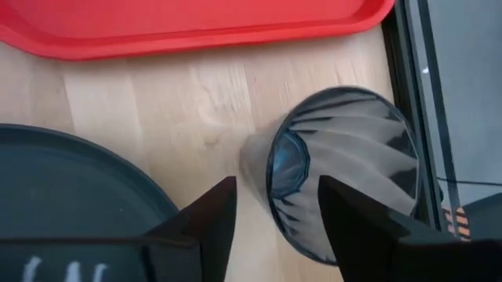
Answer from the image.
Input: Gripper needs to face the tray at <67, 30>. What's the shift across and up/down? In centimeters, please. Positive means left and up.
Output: [14.2, 6.7]
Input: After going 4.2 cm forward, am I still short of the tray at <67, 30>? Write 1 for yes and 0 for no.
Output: 1
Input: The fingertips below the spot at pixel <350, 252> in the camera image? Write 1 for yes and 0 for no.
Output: 0
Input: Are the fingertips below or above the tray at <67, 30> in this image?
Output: below
